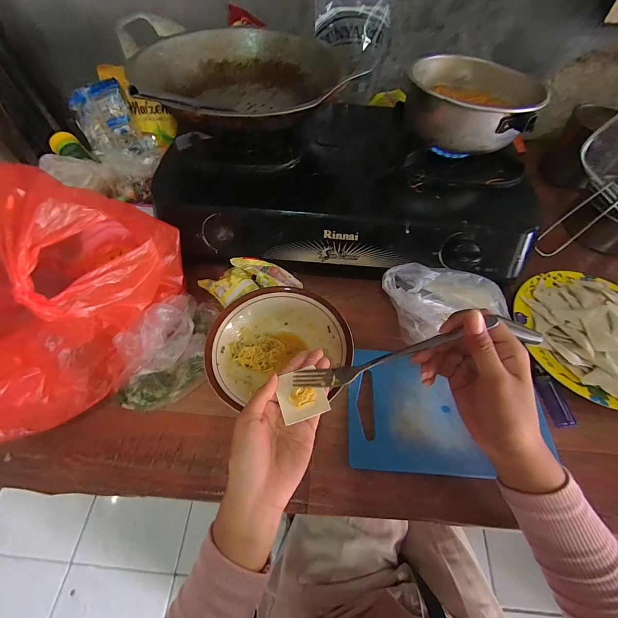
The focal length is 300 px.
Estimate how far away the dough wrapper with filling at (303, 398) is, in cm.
29.9
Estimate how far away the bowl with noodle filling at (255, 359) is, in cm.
39.8
